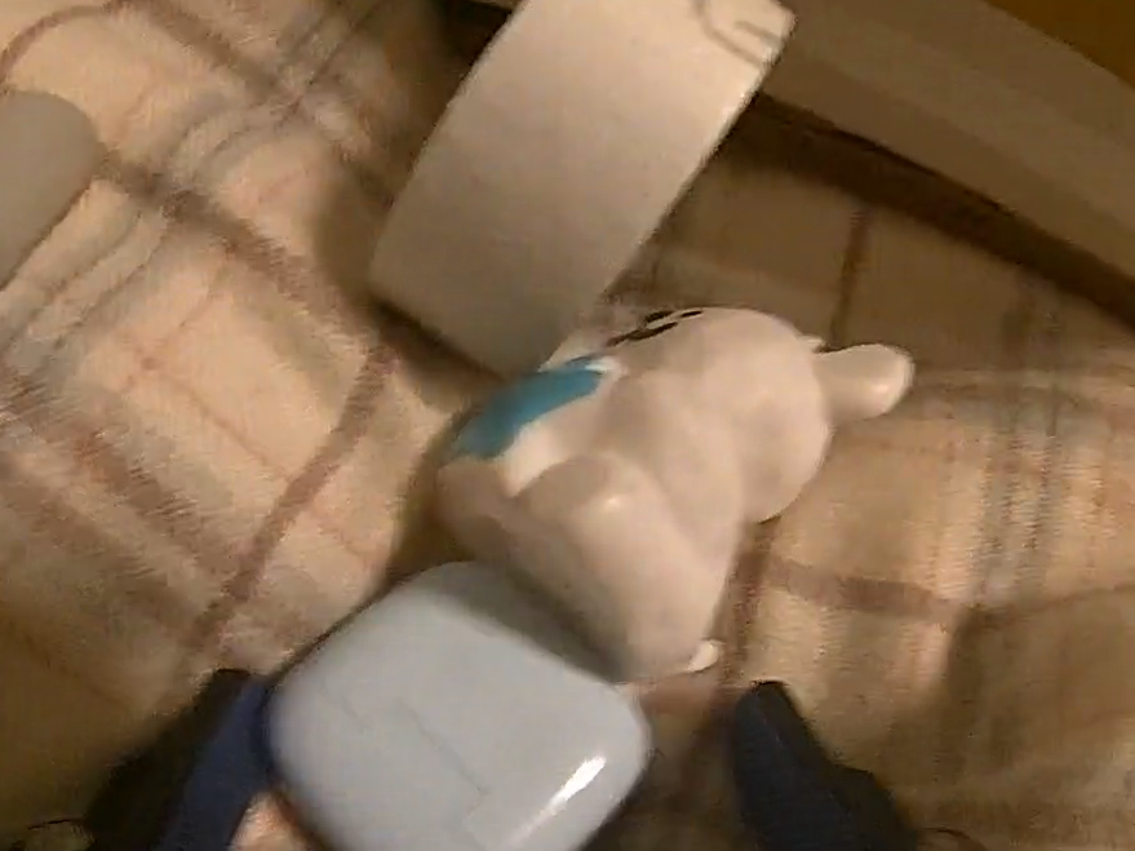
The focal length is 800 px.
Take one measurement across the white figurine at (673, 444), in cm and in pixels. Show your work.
True size ≈ 4.2 cm
Edges: (553, 355), (771, 518)
Apparent size = sqrt((771 - 553)^2 + (518 - 355)^2) = 272 px
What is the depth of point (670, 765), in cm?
11.6
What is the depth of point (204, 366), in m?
0.113
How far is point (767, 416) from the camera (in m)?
0.112
